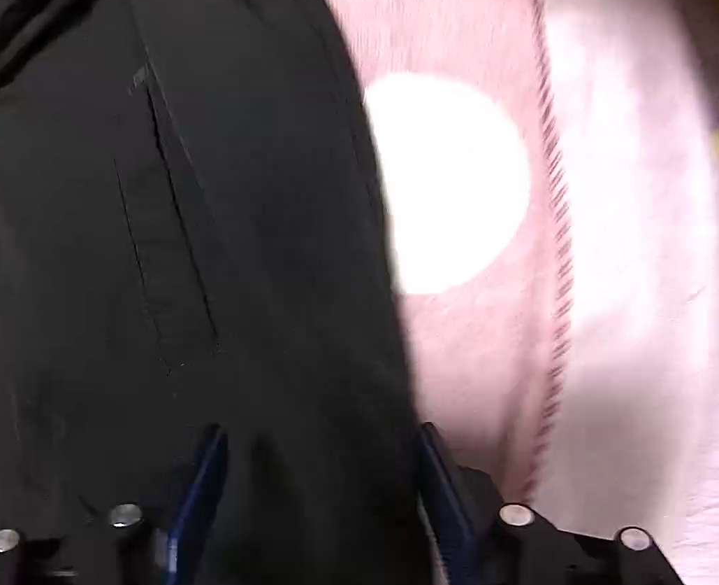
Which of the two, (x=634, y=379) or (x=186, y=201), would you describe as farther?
(x=186, y=201)

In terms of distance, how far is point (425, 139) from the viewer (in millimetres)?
130

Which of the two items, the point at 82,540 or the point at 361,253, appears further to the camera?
the point at 361,253

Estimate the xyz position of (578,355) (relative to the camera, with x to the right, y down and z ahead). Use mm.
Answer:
(62, 16, 109)

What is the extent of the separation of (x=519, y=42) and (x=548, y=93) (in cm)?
2.3

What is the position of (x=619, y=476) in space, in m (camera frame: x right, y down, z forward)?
(0.077, 0.051, 0.100)

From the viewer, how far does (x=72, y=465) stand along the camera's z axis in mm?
147

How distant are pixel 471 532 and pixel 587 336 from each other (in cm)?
6.7

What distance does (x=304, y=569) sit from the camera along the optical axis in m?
0.115

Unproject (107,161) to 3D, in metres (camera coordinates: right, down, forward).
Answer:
(-0.109, -0.060, 0.160)

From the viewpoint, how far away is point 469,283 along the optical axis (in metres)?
0.122

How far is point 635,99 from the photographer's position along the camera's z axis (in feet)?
0.359

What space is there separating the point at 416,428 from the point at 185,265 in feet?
0.314

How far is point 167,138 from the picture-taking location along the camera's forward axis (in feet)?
0.498

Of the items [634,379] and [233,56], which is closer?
[634,379]

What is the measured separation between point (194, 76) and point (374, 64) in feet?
0.226

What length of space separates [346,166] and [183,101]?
0.074 metres

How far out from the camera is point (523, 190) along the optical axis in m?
0.119

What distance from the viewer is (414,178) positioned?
12.9cm

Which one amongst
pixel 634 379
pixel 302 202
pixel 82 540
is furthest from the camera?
pixel 302 202

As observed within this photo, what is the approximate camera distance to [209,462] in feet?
0.298

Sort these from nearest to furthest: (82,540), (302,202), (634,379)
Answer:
(82,540)
(634,379)
(302,202)

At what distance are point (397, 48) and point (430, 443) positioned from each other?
131mm
